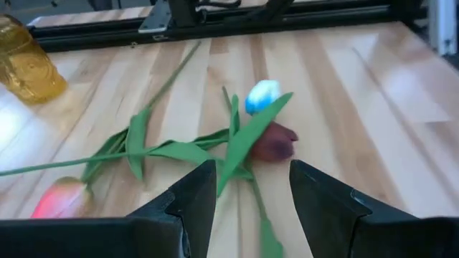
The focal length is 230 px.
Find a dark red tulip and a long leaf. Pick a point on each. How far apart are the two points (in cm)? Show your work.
Dark red tulip: at (271, 150), depth ~ 20.4 cm
Long leaf: at (242, 140), depth ~ 19.8 cm
Gap in the image plane ~ 2.7 cm
Depth gap = 20.4 - 19.8 = 0.6 cm
Total distance = sqrt(gap in the image plane**2 + depth gap**2) = sqrt(2.7**2 + 0.6**2) = 2.8 cm
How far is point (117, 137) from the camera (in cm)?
24.8
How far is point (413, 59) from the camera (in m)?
0.31
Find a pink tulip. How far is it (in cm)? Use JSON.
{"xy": [66, 201], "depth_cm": 18.2}
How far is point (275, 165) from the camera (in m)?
0.22
